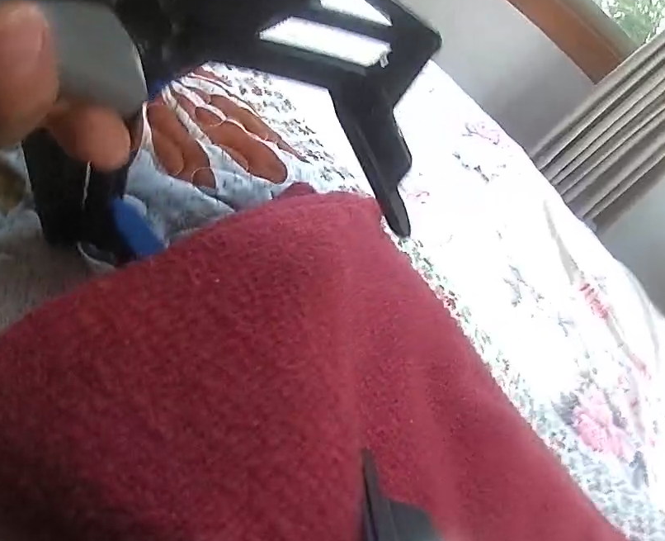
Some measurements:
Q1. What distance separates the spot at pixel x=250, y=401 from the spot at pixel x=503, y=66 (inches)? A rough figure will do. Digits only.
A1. 71

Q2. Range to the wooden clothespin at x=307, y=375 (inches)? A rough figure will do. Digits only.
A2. not found

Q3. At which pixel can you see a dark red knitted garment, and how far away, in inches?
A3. x=215, y=398, 4 in

